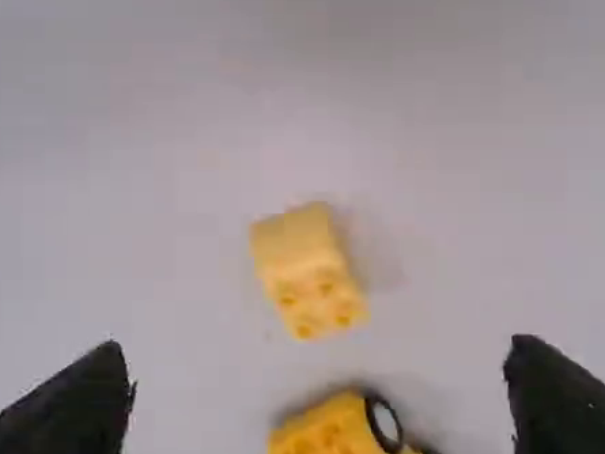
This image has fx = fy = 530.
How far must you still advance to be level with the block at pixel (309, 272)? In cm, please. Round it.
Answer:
9
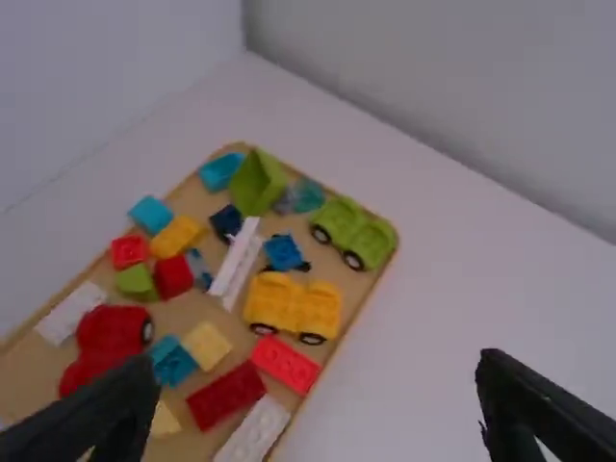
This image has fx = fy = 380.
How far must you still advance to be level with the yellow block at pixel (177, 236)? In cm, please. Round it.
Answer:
30
